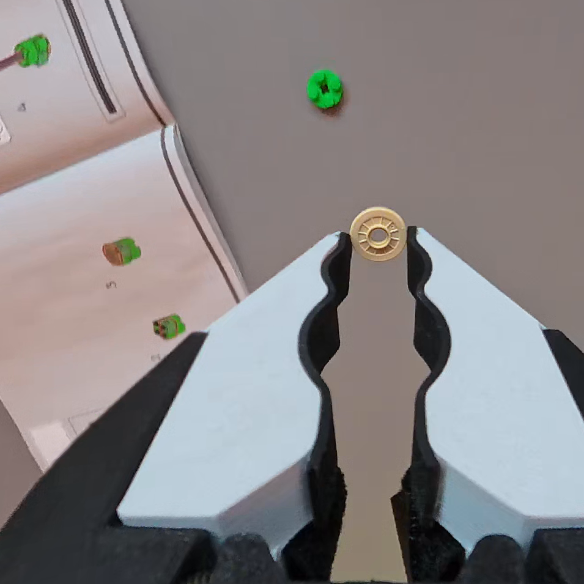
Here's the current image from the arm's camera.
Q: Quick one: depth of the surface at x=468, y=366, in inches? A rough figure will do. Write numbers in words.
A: Three inches
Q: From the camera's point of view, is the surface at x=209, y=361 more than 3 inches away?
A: Yes
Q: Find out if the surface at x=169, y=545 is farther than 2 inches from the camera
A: Yes
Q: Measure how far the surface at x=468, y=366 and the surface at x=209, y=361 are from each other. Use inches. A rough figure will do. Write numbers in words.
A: Two inches
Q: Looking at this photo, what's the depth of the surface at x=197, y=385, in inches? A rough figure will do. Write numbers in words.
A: Three inches
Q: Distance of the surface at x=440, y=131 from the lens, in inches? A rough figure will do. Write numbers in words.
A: Nine inches
